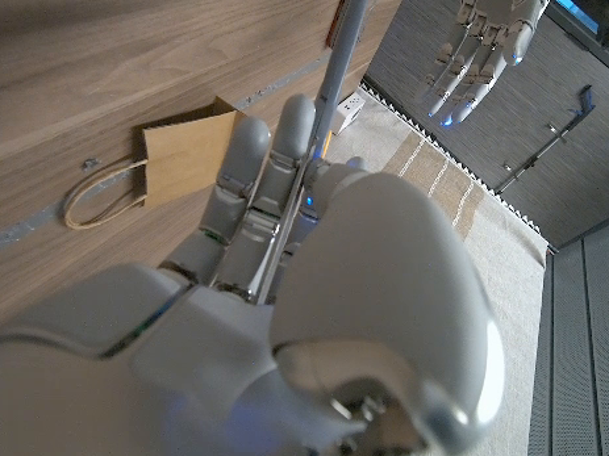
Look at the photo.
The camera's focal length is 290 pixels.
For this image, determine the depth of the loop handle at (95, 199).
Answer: About 12.5 inches.
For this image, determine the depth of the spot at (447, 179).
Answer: About 39.0 inches.
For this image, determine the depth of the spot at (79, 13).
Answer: About 8.1 inches.
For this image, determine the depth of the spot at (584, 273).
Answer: About 68.6 inches.
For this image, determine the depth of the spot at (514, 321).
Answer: About 30.0 inches.
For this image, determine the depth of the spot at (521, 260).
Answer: About 35.5 inches.
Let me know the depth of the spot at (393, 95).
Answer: About 86.5 inches.
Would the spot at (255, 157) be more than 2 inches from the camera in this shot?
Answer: Yes.
